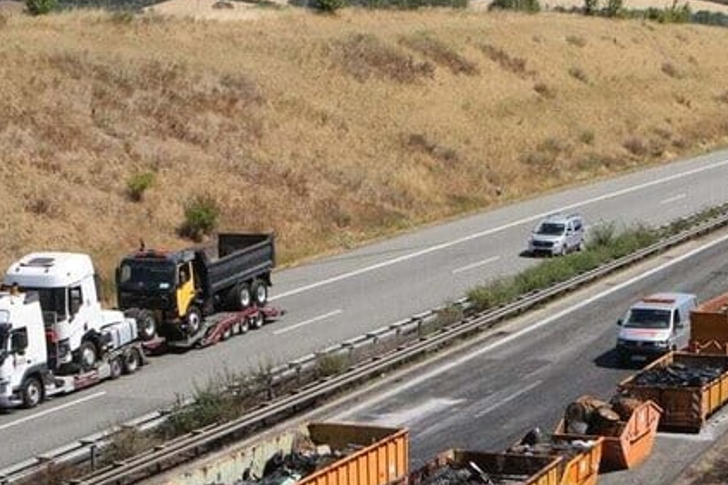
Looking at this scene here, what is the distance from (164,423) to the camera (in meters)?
33.0

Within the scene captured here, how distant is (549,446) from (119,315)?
16.3 m

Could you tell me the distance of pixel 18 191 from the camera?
57198 millimetres

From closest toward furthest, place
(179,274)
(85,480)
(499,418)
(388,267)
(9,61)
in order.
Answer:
(85,480) → (499,418) → (179,274) → (388,267) → (9,61)

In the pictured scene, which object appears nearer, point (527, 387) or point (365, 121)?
point (527, 387)

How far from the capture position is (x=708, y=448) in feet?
101

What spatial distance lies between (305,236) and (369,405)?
28534 mm

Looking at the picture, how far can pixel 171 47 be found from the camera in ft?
260

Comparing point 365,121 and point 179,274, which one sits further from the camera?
point 365,121

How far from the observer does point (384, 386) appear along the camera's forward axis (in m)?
37.6

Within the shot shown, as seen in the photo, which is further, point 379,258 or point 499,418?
point 379,258

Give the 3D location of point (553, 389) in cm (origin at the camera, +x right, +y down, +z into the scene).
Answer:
(465, 361, 3666)

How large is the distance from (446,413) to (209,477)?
11.2m

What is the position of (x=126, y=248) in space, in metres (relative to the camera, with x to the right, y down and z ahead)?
(-8.92, 0.24, 57.24)

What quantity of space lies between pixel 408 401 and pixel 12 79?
120ft

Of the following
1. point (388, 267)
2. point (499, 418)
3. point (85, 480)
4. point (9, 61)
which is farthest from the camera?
point (9, 61)

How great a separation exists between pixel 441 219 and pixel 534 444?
136 ft

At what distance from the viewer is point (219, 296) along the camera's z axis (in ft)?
145

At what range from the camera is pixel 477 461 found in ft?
85.2

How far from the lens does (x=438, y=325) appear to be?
43.6 m

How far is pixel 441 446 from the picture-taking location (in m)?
31.8

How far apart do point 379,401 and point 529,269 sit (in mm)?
18539

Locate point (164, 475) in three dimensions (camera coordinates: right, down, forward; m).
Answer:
(-3.99, 4.67, 30.18)
